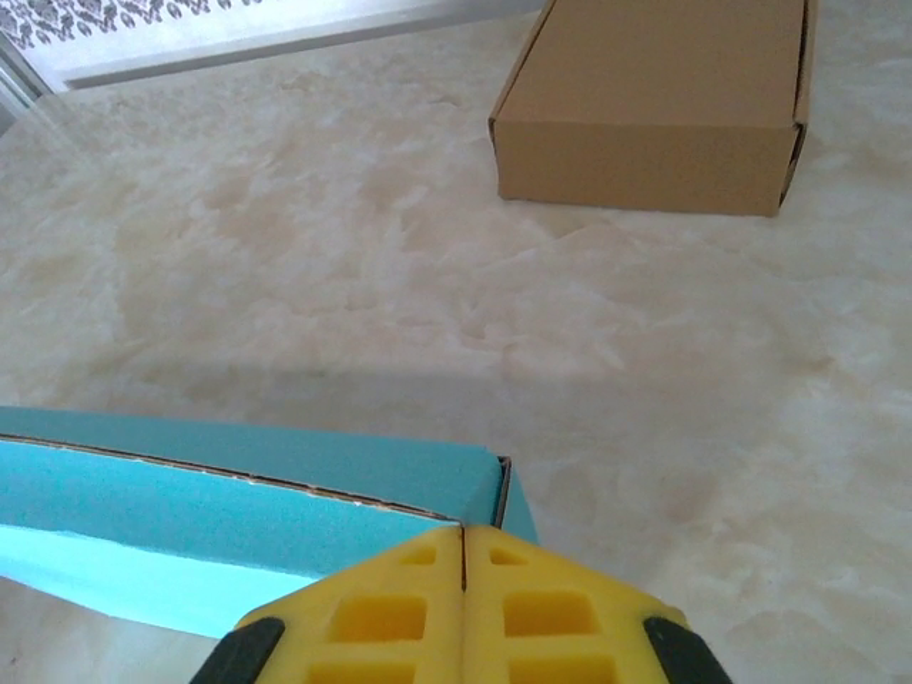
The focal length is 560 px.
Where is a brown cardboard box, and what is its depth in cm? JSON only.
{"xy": [666, 106], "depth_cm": 27.3}
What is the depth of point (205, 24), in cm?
55.8
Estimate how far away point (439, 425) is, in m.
0.264
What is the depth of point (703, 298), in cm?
26.7
